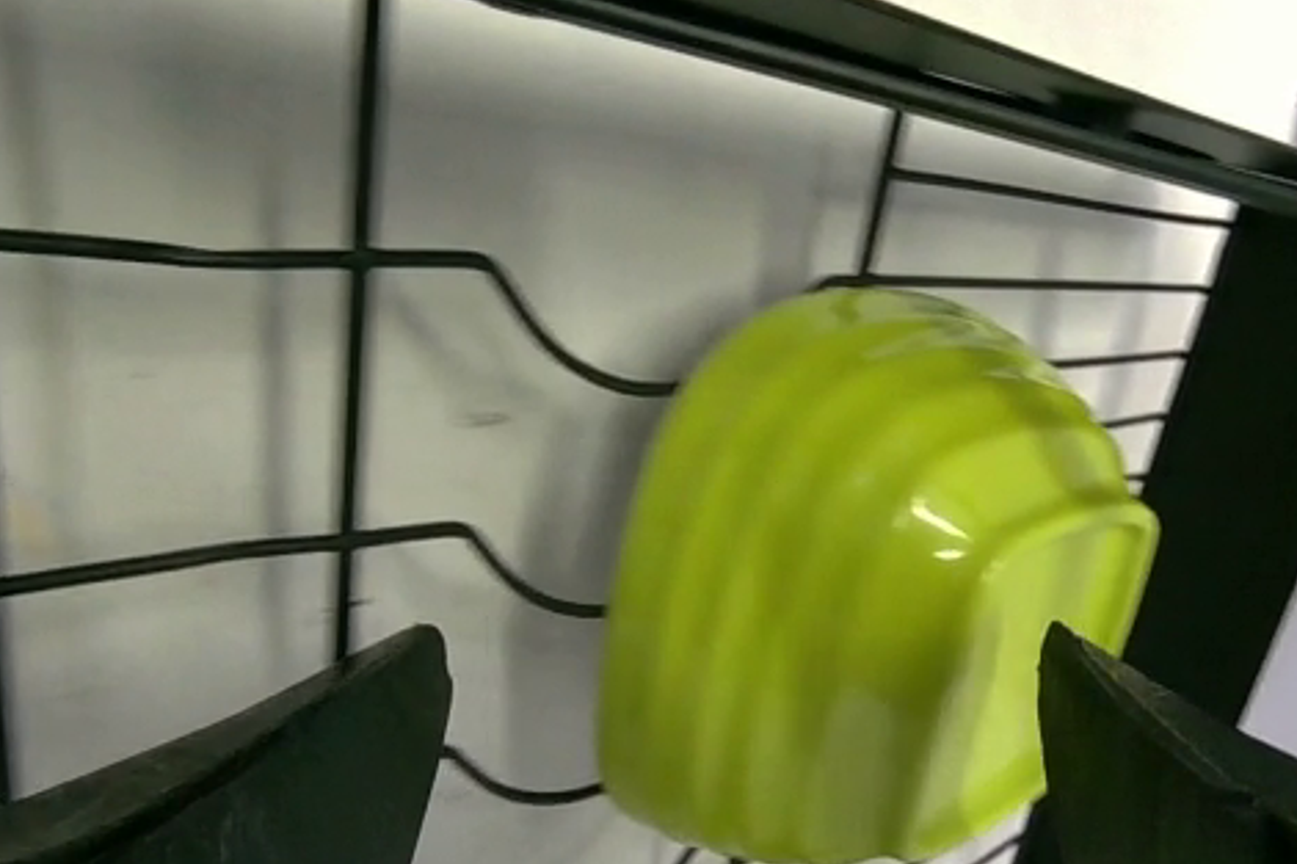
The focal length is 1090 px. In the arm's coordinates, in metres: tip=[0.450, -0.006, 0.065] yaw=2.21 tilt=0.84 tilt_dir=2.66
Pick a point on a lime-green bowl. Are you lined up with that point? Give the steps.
Lime-green bowl: at (878, 492)
Where the gripper would land, going straight down: (638, 593)
Error right in the image ≈ 0.024 m
Error up in the image ≈ 0.017 m
Image right, in the arm's axes = (cos(yaw), sin(yaw)) = (cos(2.21), sin(2.21)) = (-0.597, 0.803)
Image up, in the arm's axes = (-sin(yaw), cos(yaw)) = (-0.803, -0.597)
Move = error right * image right + error up * image up = 0.024 * (-0.597, 0.803) + 0.017 * (-0.803, -0.597) = (-0.028, 0.009) m
Goal = tip + move = (0.450, -0.006) + (-0.028, 0.009) = (0.422, 0.003) m
Length of the move = sqrt((-0.028)^2 + 0.009^2) = 0.029 m
Lined up (within 0.02 m)? 0.029 >= 0.02, so no
